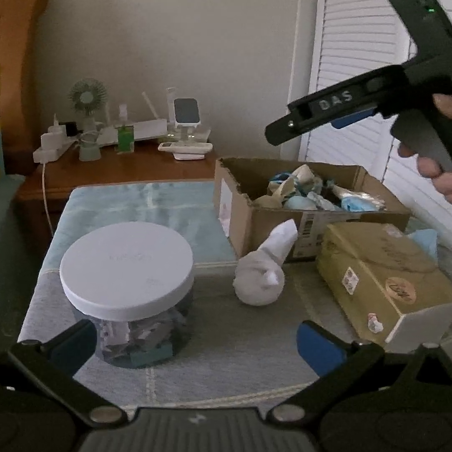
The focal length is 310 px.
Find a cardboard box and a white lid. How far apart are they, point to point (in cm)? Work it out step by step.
Cardboard box: at (398, 301), depth ≈ 19.9 cm
White lid: at (129, 271), depth ≈ 20.8 cm
Offset in the image plane ≈ 20.1 cm
Depth offset = 20.8 - 19.9 = 0.9 cm
Total distance = √(offset in the image plane² + depth offset²) = √(20.1² + 0.9²) = 20.1 cm
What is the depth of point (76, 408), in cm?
6.1
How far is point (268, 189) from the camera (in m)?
0.40
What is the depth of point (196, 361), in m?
0.23
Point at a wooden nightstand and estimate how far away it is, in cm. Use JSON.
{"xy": [148, 164], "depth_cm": 72.1}
